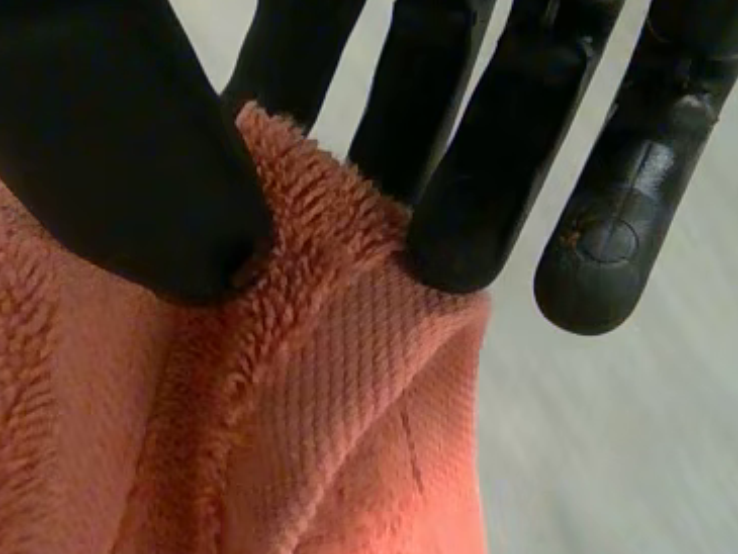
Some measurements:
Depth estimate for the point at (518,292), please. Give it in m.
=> Roughly 0.613 meters
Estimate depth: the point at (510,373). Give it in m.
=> Roughly 0.603 meters
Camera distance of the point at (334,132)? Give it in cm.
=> Roughly 70.3 centimeters
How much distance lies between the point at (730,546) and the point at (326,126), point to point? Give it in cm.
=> Roughly 45.5 centimeters
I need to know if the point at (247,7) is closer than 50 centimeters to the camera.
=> Nope
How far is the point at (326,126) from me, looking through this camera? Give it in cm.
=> Roughly 70.8 centimeters
